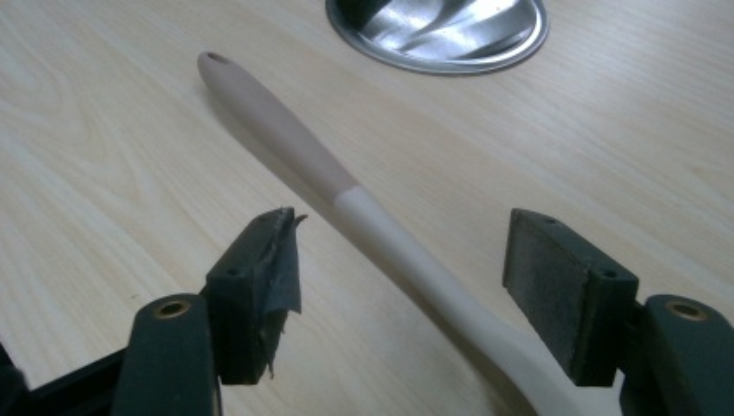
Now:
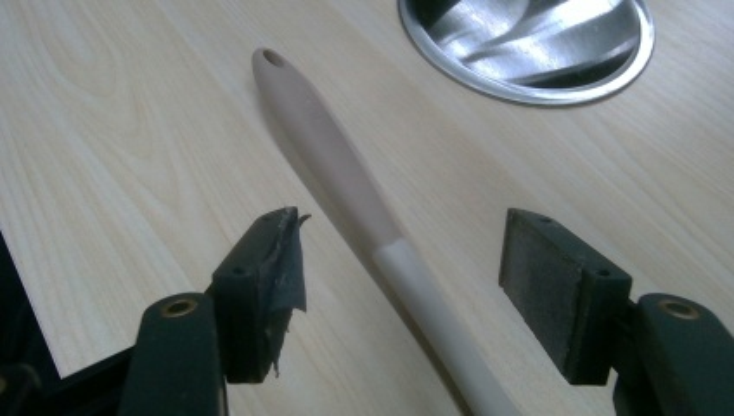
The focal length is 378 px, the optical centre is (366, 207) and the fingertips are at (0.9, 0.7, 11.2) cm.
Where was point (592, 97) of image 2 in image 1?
[507, 63]
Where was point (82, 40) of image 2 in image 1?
[25, 71]
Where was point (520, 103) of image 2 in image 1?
[447, 74]
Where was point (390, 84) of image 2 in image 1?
[329, 73]
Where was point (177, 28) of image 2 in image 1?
[121, 50]
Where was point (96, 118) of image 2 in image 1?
[44, 134]
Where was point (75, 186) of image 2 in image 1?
[27, 194]
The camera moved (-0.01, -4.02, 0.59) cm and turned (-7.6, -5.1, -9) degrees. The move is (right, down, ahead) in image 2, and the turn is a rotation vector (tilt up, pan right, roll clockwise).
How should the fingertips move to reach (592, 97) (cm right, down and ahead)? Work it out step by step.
Match in image 1: (507, 63)
Lens distortion: small
Corrected for the turn = (507, 63) rotated by (7.6, 5.1, 9) degrees = (584, 24)
Shift in y = 24 - 97 = -73 px
Pixels from centre = 24 - 207 = -183 px
Depth = (focal length · move down - pixels from centre · move ahead) / shift = (378 · (-4.02) - (-183) · 0.59) / (-73) = (-1519.56 - (-107.97)) / (-73) = -1411.59 / (-73) = 19.3 cm
Right of the camera ≈ 11.7 cm
Down from the camera ≈ -5.7 cm
Offset = (right, down, depth) - fingertips = (11.7, -5.7, 19.3) - (0.9, 0.7, 11.2) = (10.8, -6.4, 8.1) cm
If I closed now, would that point be between the fingertips? no
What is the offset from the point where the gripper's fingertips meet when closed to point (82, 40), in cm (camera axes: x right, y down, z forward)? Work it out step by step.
Match in image 1: (25, 71)
Lens distortion: small
Corrected for the turn = (25, 71) rotated by (7.6, 5.1, 9) degrees = (90, -27)
Shift in y = -27 - 40 = -67 px
Pixels from centre = -27 - 207 = -234 px
Depth = (focal length · move down - pixels from centre · move ahead) / shift = (378 · (-4.02) - (-234) · 0.59) / (-67) = (-1519.56 - (-138.06)) / (-67) = -1381.5 / (-67) = 20.6 cm
Right of the camera ≈ -15.7 cm
Down from the camera ≈ -9.2 cm
Offset = (right, down, depth) - fingertips = (-15.7, -9.2, 20.6) - (0.9, 0.7, 11.2) = (-16.6, -9.9, 9.4) cm
If I closed now, would that point be between the fingertips? no
